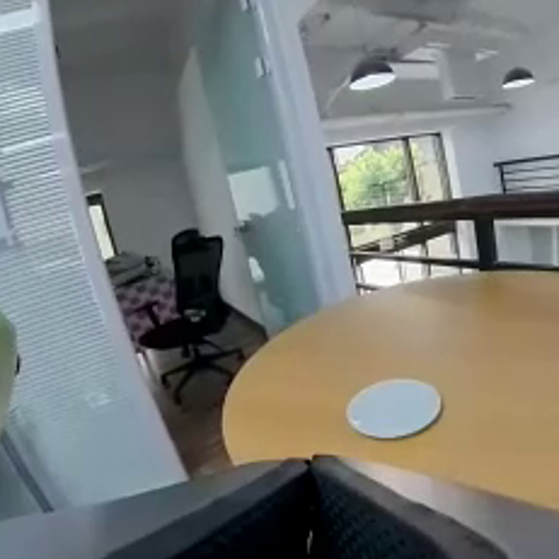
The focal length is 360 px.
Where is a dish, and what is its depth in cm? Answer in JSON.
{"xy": [390, 407], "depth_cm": 57.5}
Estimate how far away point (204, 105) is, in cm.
236.9
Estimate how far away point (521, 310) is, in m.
0.803
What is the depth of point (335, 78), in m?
4.867
